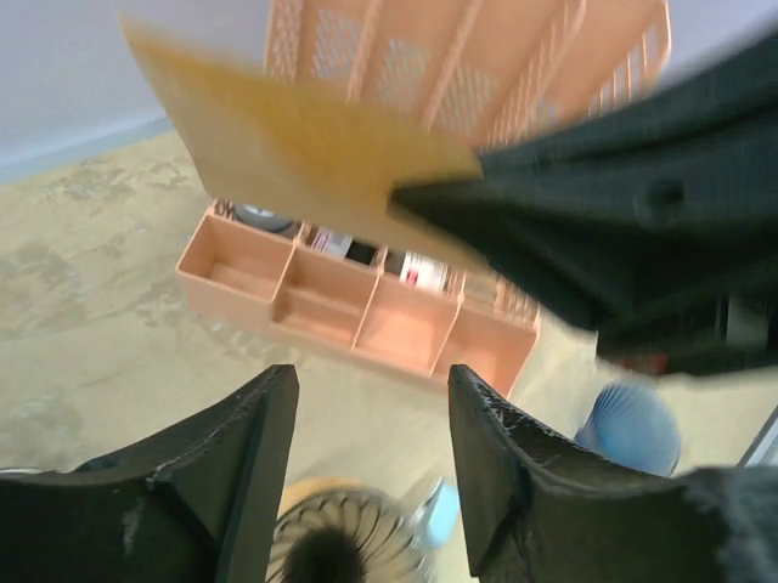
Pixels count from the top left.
What's the z-distance of the brown paper coffee filter from the camera? Round it.
Answer: 5 inches.
Is the brown paper coffee filter to your left, gripper-wise?
Answer: Yep.
